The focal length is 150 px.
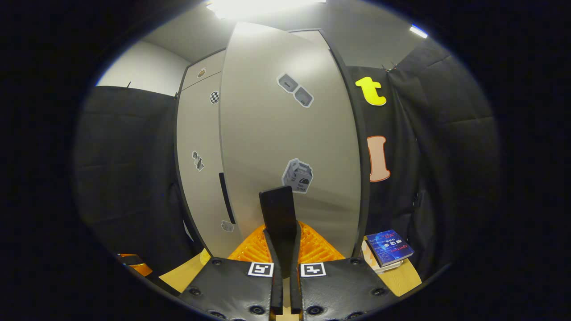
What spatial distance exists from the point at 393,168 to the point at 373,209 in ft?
1.144

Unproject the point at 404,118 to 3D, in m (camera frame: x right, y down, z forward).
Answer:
(0.813, -0.357, 0.690)

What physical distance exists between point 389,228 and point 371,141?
760 mm

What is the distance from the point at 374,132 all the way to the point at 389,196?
20.12 inches

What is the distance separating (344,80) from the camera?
0.792 feet

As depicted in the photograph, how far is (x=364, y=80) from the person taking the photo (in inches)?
29.58

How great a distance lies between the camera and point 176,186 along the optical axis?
2.702 feet

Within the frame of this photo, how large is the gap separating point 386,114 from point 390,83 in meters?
0.349

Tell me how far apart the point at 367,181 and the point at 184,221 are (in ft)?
4.085

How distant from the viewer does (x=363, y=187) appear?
10.11 inches

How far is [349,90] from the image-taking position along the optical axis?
240 millimetres

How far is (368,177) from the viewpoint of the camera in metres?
0.257

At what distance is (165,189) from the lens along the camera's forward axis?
2.552ft

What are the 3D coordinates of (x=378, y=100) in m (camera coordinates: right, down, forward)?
(0.634, -0.500, 0.746)

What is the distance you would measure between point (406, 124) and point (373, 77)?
1.521ft

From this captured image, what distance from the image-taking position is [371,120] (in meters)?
0.764

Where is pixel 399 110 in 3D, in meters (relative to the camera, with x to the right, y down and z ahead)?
(0.802, -0.427, 0.708)

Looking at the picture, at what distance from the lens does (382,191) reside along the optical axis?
78.5cm
